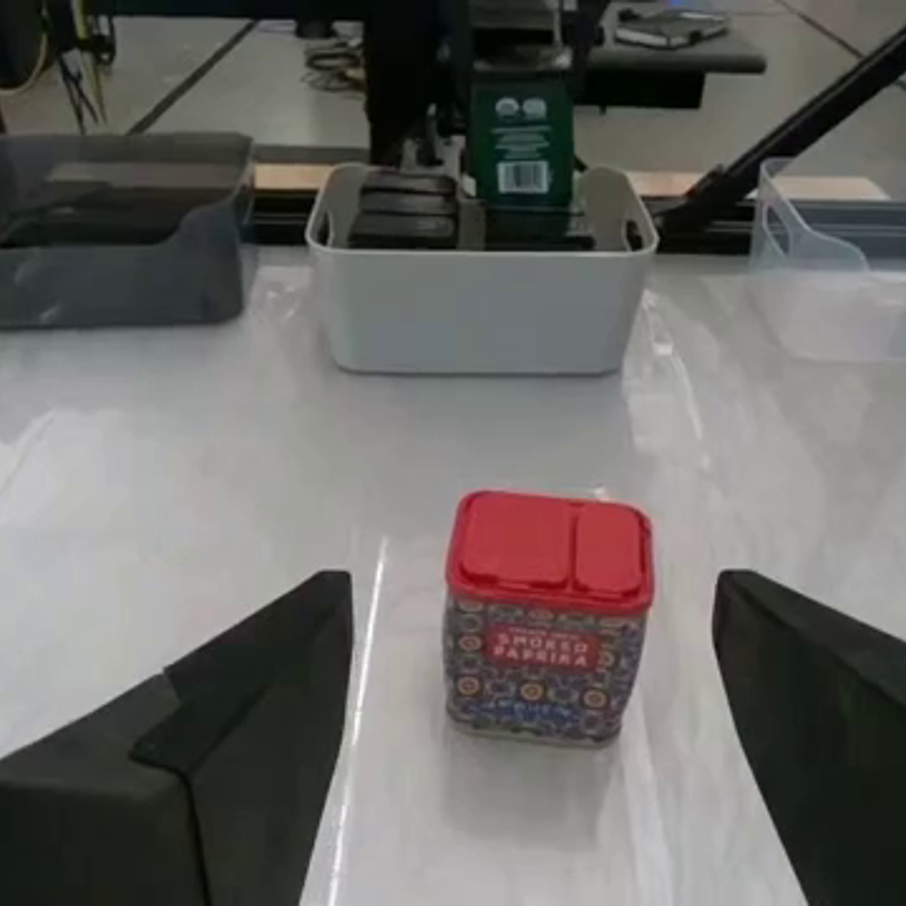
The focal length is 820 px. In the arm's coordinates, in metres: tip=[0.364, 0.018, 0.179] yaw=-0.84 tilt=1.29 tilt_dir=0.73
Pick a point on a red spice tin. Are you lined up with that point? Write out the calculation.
Red spice tin: pixel (549, 617)
Where the gripper would land if lowered vertically: below the picture
Error right in the picture: about 0.018 m
Error up in the picture: about 0.098 m
Picture right, in the arm's axes = (cos(yaw), sin(yaw)) = (cos(-0.84), sin(-0.84)) = (0.667, -0.745)
Picture up, in the arm's axes = (-sin(yaw), cos(yaw)) = (0.745, 0.667)
Move = error right * picture right + error up * picture up = 0.018 * (0.667, -0.745) + 0.098 * (0.745, 0.667) = (0.085, 0.052) m
New position = tip + move = (0.364, 0.018) + (0.085, 0.052) = (0.449, 0.070) m
Distance to move = sqrt(0.085^2 + 0.052^2) = 0.100 m
Lined up (within 0.02 m)? 0.100 >= 0.02, so no
